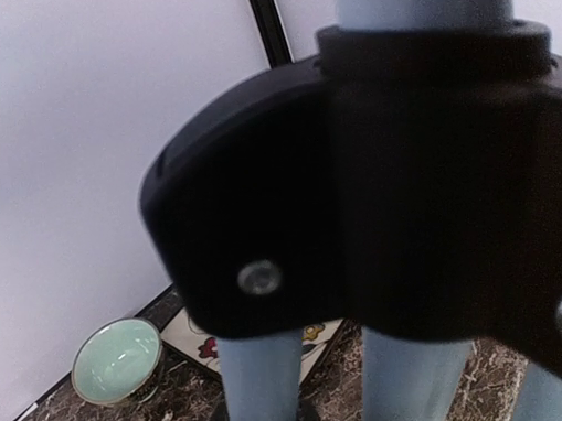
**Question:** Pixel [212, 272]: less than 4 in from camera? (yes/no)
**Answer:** yes

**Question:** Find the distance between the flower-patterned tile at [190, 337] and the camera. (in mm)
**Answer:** 439 mm

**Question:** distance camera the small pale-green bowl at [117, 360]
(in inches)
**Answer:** 15.8 in

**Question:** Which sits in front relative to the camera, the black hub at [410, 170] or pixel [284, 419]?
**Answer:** the black hub at [410, 170]

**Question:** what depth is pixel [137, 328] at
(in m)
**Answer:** 0.412 m

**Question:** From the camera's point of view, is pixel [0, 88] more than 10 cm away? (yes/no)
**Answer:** yes

